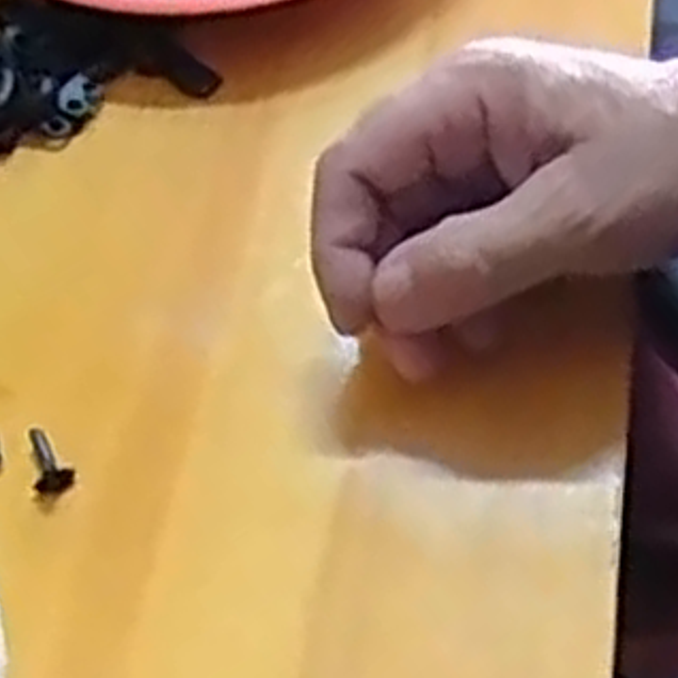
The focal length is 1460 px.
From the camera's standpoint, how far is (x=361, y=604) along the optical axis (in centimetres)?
37.5

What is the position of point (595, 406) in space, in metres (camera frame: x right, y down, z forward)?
(0.071, 0.018, 0.398)

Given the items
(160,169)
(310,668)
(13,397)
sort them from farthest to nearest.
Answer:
1. (160,169)
2. (13,397)
3. (310,668)

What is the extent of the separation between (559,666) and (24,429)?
160 millimetres

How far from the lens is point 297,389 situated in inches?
16.57

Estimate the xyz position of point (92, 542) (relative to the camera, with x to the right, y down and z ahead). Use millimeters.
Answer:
(-65, 54, 395)

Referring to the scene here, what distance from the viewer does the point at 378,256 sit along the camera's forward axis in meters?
0.392

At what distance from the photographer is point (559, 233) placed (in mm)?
369

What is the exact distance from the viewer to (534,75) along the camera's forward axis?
38.1 cm

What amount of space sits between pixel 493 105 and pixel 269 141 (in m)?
0.115

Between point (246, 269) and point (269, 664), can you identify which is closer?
point (269, 664)

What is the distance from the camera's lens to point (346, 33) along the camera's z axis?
48.8cm

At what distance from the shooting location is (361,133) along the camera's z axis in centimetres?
38.8

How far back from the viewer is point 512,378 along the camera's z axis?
0.402m

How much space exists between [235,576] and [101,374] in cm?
7.8

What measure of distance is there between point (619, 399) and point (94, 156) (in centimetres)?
19.2

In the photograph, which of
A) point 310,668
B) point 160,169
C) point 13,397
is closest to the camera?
point 310,668

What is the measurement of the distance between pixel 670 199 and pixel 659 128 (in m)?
0.019

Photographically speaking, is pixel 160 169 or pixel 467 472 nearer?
pixel 467 472

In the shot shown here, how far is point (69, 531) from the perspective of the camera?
1.306ft

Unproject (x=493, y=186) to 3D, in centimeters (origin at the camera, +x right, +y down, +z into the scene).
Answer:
(4.1, -4.1, 38.7)

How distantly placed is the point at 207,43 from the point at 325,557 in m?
0.191
